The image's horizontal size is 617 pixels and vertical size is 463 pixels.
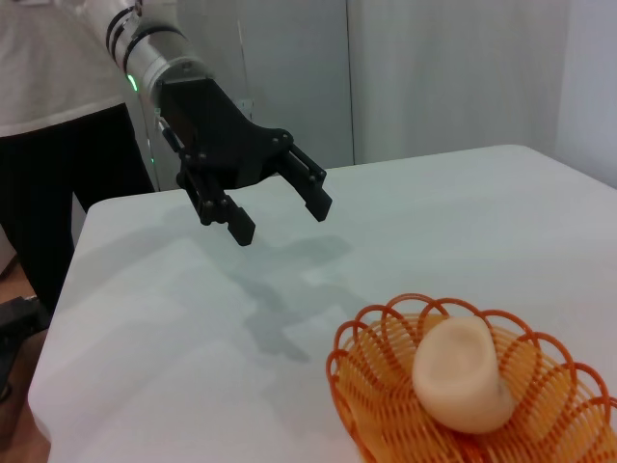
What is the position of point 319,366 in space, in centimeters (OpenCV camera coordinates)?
(0.3, 9.7, 42.4)

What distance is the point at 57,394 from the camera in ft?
1.337

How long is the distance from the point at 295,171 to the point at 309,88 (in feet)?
4.954

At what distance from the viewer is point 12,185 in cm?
118.7

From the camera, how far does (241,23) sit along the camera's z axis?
175.0cm

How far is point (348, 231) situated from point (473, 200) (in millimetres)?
169

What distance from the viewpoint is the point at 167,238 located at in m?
0.634

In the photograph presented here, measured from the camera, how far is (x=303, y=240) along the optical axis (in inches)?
24.22

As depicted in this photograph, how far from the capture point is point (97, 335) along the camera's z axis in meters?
0.472

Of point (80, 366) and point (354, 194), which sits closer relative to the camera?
point (80, 366)

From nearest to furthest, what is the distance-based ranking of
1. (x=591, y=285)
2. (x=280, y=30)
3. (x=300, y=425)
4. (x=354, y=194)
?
(x=300, y=425) → (x=591, y=285) → (x=354, y=194) → (x=280, y=30)

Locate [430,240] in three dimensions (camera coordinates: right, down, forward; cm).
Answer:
(11.9, 0.8, 60.2)

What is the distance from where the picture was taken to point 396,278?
0.535 meters

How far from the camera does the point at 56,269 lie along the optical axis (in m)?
1.355

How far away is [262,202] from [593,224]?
0.372 m

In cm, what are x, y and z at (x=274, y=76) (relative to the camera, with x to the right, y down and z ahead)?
(-12.7, -48.5, 181.4)

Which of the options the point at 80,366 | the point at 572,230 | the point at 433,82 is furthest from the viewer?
the point at 433,82

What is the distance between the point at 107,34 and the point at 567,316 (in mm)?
409

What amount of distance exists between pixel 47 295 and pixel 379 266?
109.7cm

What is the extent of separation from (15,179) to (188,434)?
3.255 feet

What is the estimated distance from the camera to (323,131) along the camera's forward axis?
1888mm

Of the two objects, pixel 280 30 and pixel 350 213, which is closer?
pixel 350 213
